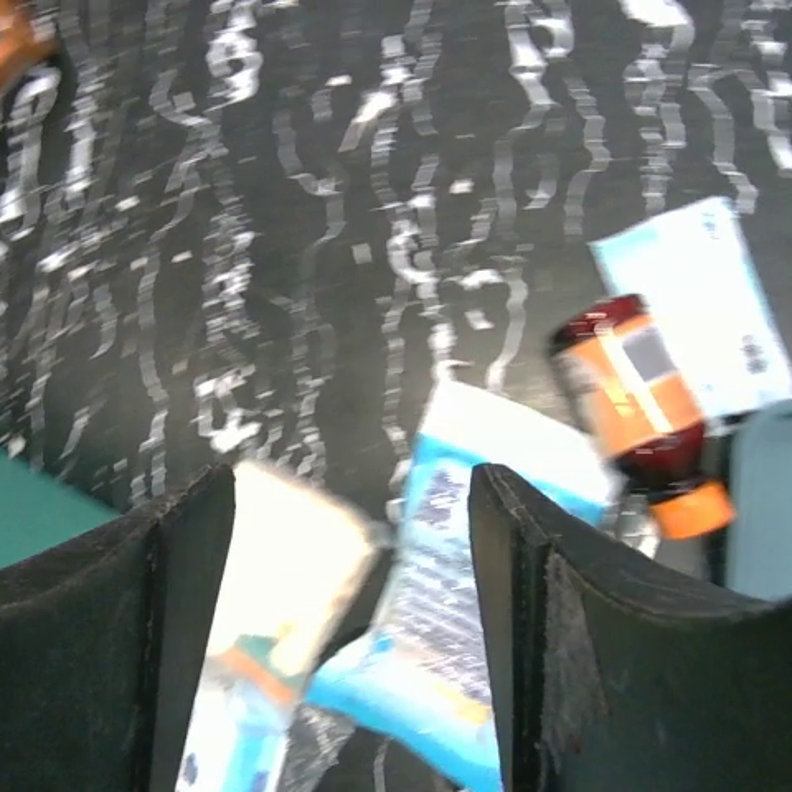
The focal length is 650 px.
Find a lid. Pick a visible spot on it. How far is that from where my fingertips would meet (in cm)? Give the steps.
Where the fingertips would meet: at (350, 475), depth ≈ 14.9 cm
Lid: at (702, 510), depth ≈ 25.4 cm
Forward = object depth - fingertip depth = 25.4 - 14.9 = 10.5 cm
Right of the fingertips ≈ 13.3 cm
Down from the fingertips ≈ 2.6 cm
Total distance = sqrt(forward^2 + right^2 + down^2) = sqrt(10.5^2 + 13.3^2 + 2.6^2) = 17.1 cm
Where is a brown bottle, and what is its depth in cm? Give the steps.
Location: (636, 403)
Edge pixels: (587, 311), (702, 533)
Apparent span = sqrt((702 - 587)^2 + (533 - 311)^2) = 250 px
Physical span ≈ 9.9 cm
Distance = focal length * physical span / apparent span = 650 * 9.9 / 250 = 25.7 cm
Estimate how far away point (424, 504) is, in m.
0.298
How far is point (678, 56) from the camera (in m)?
0.302
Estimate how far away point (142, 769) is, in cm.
8.8
